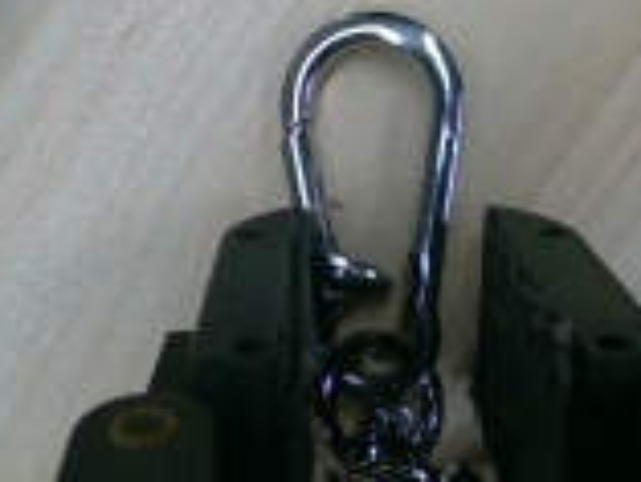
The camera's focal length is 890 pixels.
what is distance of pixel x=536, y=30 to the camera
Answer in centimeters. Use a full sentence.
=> By my estimate, pixel x=536, y=30 is 11.2 cm from the camera.
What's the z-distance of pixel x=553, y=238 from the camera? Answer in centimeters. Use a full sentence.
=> Pixel x=553, y=238 sits 8.9 cm from the camera.
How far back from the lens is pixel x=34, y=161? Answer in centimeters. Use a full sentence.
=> Pixel x=34, y=161 lies at roughly 11.1 cm from the camera.
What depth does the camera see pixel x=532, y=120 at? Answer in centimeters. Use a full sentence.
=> Pixel x=532, y=120 appears at a camera distance of 11.2 cm.
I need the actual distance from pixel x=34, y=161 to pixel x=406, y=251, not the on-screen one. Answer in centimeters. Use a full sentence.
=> A string stretched from pixel x=34, y=161 to pixel x=406, y=251 would measure 4.8 cm.
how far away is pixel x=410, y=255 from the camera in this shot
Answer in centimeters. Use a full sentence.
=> Pixel x=410, y=255 has a depth from the camera of 9.9 cm.
